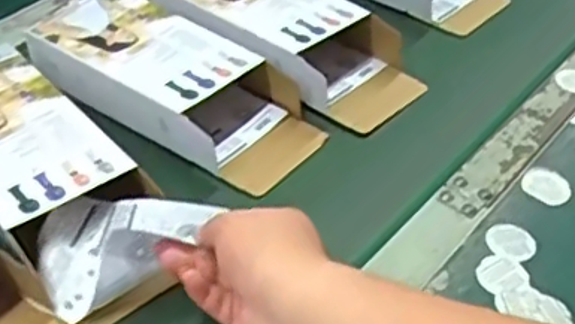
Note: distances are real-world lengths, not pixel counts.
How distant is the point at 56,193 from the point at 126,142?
118 millimetres

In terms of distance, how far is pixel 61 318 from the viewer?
0.524 m

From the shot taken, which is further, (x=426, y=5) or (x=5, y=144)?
(x=426, y=5)

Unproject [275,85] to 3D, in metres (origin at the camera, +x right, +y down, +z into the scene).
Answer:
(-0.010, -0.061, 0.664)

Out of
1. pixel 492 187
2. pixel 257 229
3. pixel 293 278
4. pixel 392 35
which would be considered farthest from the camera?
pixel 392 35

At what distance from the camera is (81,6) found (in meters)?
0.692

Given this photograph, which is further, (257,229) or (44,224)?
(44,224)

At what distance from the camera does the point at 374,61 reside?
0.717 meters

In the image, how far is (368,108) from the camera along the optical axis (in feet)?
2.217

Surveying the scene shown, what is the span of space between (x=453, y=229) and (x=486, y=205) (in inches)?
1.37

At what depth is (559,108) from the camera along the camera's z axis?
671 millimetres

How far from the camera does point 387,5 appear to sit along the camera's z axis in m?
0.783

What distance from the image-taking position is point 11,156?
0.556m

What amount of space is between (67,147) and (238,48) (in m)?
0.160

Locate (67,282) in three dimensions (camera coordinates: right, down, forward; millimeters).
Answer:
(-141, 78, 538)

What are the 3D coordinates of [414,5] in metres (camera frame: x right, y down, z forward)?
(0.115, -0.143, 0.754)

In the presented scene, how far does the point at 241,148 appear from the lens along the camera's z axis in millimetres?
644

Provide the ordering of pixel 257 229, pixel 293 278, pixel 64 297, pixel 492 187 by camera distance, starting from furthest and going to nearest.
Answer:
pixel 492 187 → pixel 64 297 → pixel 257 229 → pixel 293 278

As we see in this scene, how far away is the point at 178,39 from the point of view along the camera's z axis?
66.2 centimetres

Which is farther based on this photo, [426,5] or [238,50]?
[426,5]

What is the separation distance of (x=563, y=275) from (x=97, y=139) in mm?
324

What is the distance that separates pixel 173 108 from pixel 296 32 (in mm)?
131

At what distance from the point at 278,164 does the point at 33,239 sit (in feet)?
0.635
